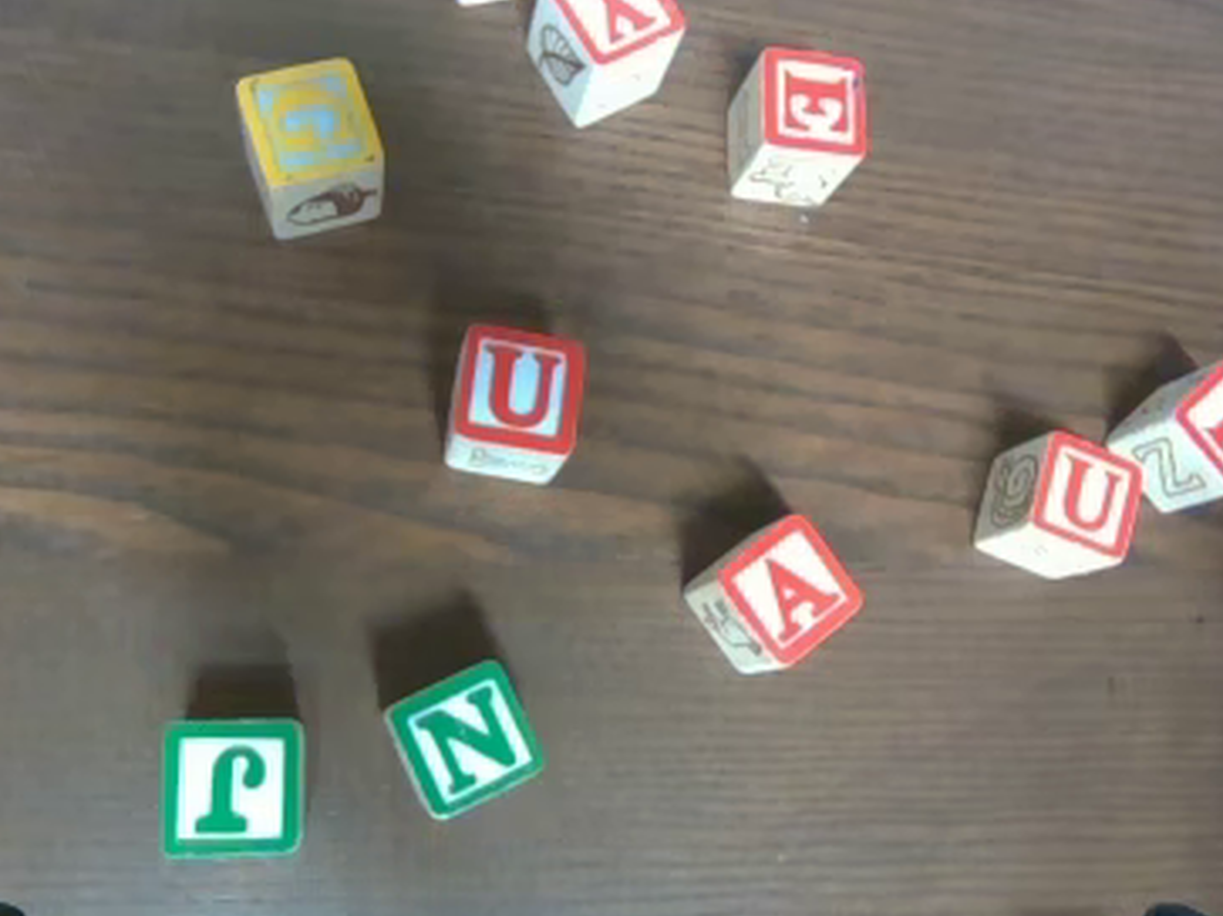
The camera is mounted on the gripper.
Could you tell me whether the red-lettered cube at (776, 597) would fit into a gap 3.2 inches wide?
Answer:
Yes
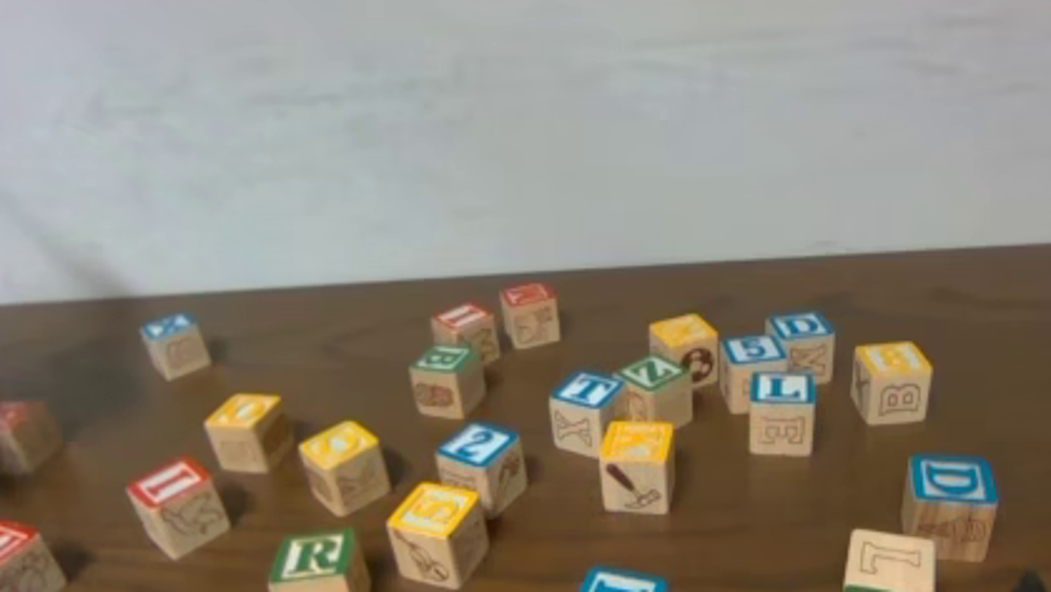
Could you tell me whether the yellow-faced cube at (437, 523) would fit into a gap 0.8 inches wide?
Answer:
No
